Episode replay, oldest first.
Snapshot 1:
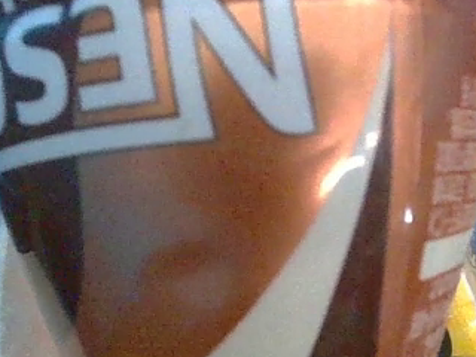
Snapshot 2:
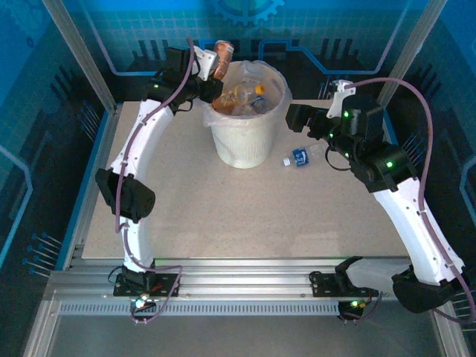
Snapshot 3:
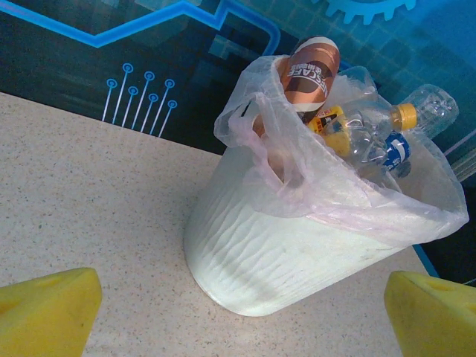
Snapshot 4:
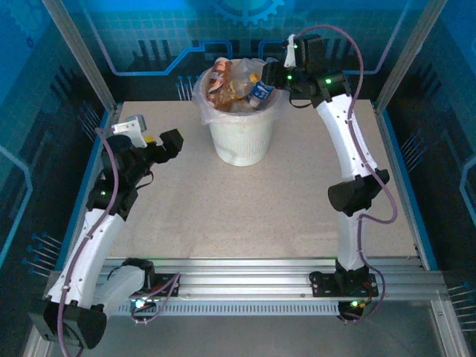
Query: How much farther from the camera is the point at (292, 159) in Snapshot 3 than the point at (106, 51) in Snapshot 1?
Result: 19.1 centimeters
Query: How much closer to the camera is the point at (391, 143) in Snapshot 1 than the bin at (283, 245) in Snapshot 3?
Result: 24.6 centimeters
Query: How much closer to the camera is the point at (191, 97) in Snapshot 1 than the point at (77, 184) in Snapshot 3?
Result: 39.8 centimeters
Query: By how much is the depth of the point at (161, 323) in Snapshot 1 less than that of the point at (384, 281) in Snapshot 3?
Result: 59.6 centimeters
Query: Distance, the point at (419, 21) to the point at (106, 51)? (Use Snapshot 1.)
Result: 2.6 centimeters
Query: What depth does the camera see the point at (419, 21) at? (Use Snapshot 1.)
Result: 4.8 centimeters
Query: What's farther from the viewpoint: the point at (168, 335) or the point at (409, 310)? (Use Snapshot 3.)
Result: the point at (168, 335)
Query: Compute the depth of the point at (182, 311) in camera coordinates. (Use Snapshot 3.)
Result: 39.6 centimeters
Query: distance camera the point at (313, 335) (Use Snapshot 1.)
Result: 4.8 centimeters
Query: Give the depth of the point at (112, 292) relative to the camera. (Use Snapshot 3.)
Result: 36.8 centimeters
